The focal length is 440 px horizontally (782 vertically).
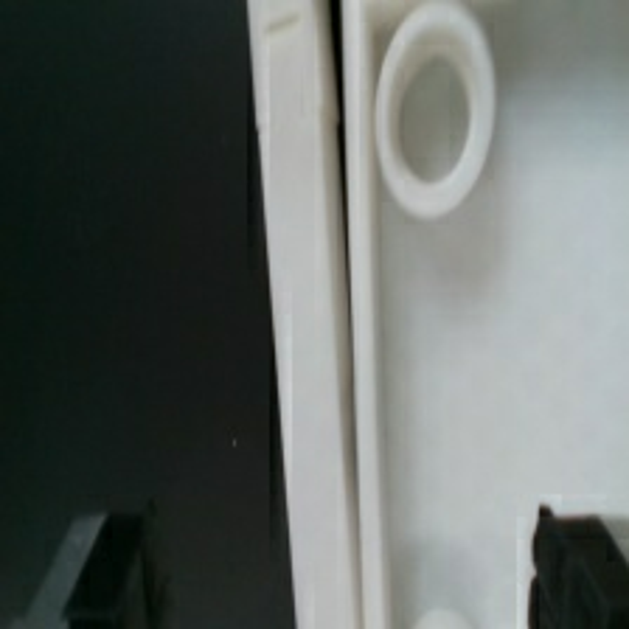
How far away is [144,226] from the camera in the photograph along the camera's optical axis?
0.618ft

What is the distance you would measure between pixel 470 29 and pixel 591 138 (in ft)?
0.148

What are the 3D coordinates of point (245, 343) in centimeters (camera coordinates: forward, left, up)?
(18.3, 3.0, -0.8)

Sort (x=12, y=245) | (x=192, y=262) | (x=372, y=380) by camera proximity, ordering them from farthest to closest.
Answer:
(x=12, y=245)
(x=192, y=262)
(x=372, y=380)

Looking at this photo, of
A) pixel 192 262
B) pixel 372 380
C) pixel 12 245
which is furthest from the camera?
pixel 12 245

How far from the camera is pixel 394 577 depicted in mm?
176

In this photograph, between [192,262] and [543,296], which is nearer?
[543,296]

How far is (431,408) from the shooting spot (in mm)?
167

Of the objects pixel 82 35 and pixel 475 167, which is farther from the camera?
pixel 82 35

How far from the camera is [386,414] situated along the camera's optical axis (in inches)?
6.72

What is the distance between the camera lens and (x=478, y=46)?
0.147 m

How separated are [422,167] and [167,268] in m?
0.107

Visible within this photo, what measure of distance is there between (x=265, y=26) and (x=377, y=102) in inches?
1.55

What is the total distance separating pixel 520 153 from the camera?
5.99 inches

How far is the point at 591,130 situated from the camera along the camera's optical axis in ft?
0.482

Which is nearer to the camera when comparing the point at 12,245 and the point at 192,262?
the point at 192,262

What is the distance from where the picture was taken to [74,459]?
20.8 centimetres

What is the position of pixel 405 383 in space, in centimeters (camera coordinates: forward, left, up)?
(16.8, -3.3, -1.6)

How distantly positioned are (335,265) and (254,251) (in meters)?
0.044

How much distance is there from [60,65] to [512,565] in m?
0.217

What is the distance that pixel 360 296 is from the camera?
0.481 ft

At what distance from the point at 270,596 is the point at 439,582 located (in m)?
0.070

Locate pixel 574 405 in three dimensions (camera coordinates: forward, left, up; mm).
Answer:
(156, -89, -19)
